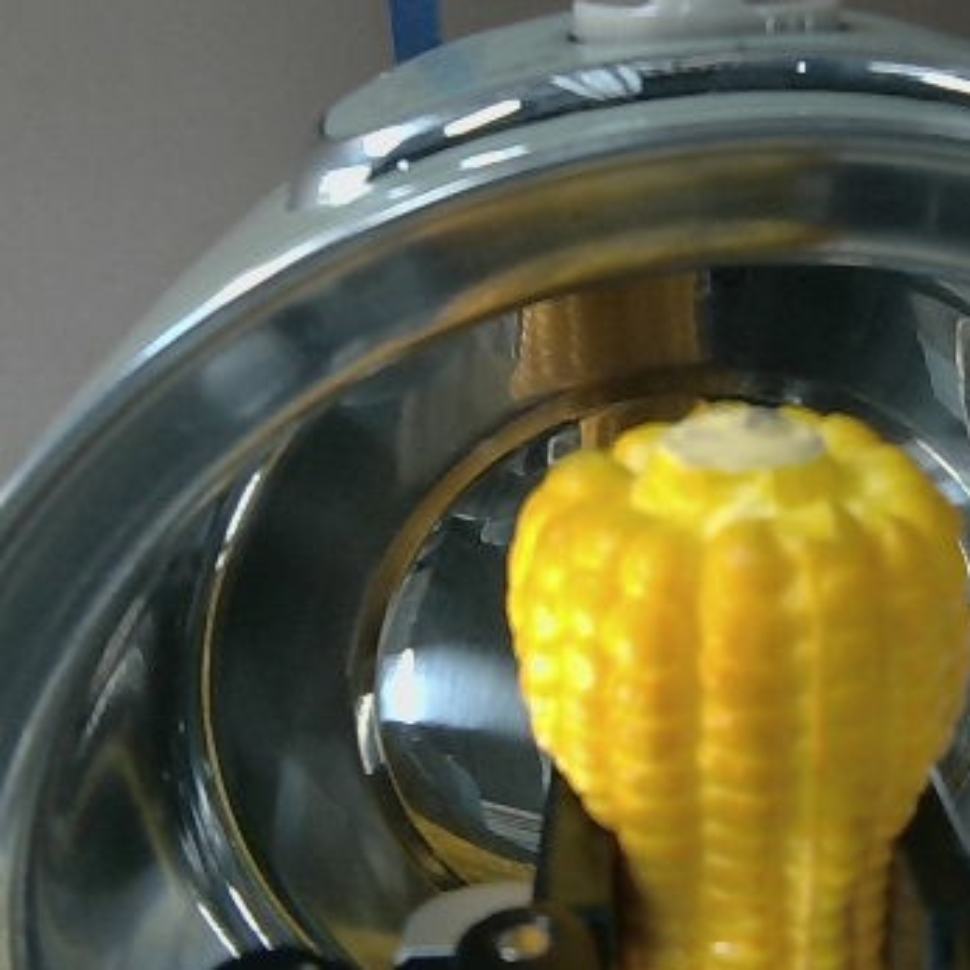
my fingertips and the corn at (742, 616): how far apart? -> about 0.045 m
